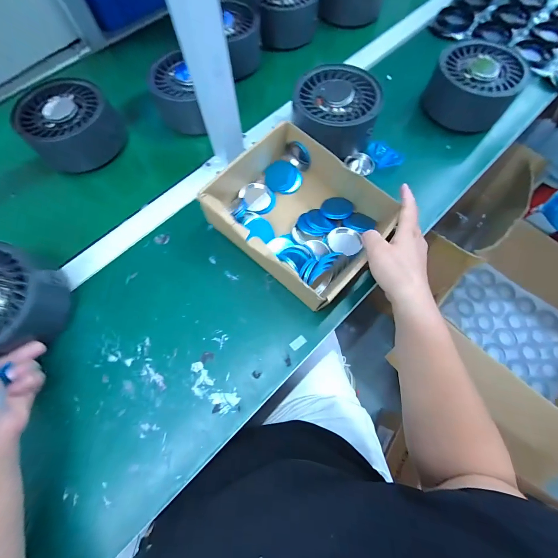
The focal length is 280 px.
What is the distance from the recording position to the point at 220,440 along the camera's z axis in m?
0.325

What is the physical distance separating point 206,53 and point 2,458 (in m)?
0.475

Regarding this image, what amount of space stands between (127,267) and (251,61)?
0.465m

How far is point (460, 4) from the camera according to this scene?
0.640 meters

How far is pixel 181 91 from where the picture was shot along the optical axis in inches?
17.95

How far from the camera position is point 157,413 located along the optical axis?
337 millimetres

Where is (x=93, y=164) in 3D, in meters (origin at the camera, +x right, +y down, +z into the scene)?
(-0.317, -0.195, 0.476)

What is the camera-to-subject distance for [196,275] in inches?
15.85

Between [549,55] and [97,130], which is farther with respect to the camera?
[549,55]

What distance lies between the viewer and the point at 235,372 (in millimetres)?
353

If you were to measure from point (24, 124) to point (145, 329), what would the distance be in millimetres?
373

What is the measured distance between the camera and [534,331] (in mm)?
1078

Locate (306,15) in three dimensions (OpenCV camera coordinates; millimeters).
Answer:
(53, -518, 548)

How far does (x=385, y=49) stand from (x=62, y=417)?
81.9 cm

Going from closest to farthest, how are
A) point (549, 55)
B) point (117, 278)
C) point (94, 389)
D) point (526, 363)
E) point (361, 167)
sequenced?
1. point (94, 389)
2. point (117, 278)
3. point (361, 167)
4. point (549, 55)
5. point (526, 363)

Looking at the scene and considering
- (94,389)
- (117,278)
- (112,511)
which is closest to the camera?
(112,511)

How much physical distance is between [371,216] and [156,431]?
15.80 inches

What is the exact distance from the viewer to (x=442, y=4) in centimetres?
60.9

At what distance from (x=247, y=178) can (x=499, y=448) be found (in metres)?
0.434

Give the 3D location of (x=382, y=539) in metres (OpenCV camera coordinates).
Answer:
(0.066, 0.166, 0.178)

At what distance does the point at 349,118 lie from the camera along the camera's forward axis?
423 mm

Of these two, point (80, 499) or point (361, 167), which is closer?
point (80, 499)

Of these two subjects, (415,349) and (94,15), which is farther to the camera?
(94,15)
